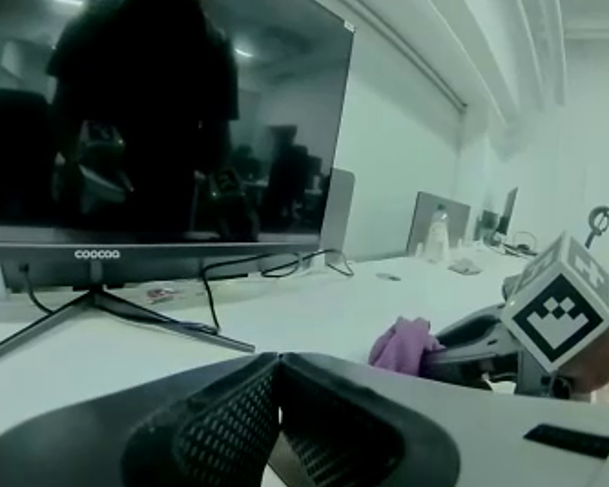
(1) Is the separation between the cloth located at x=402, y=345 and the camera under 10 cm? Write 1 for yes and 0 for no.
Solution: 0
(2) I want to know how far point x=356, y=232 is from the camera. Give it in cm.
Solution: ~122.7 cm
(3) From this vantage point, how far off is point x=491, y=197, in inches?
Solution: ~84.4 in
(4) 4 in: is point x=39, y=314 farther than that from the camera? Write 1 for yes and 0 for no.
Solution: 1
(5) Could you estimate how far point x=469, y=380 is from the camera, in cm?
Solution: ~23.6 cm
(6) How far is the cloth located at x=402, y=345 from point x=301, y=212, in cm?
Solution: ~21.4 cm
